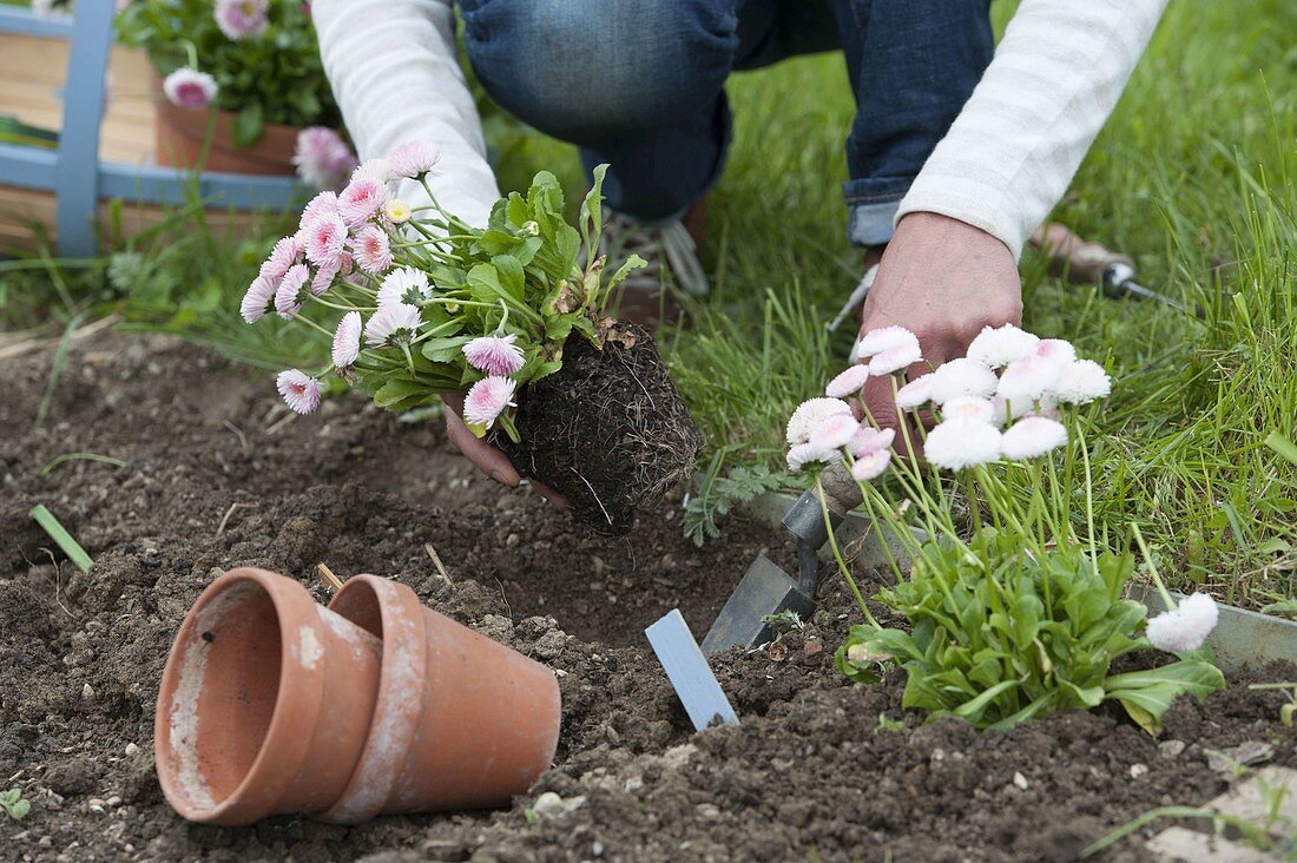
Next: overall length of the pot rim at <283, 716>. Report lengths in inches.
3.6 inches

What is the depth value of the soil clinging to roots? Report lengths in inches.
33.4 inches

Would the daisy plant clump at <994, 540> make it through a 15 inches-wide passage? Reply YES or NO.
YES

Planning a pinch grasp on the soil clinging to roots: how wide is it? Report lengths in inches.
3.7 inches

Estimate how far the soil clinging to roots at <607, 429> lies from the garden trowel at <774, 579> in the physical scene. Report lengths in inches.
3.9 inches

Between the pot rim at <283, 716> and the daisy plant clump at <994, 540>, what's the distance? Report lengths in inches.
10.9 inches

